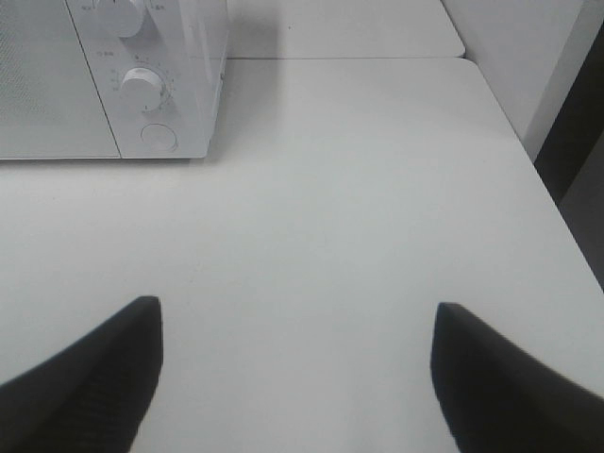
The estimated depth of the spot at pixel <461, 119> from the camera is 0.563m.
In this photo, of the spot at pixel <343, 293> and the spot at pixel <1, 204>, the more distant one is the spot at pixel <1, 204>.
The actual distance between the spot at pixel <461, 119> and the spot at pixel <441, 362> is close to 0.493m.
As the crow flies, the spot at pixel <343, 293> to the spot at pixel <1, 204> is 0.359m.
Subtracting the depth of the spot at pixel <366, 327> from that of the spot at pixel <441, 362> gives -0.260m.
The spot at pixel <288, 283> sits 0.408m from the camera.
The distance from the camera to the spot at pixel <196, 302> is 0.399m.
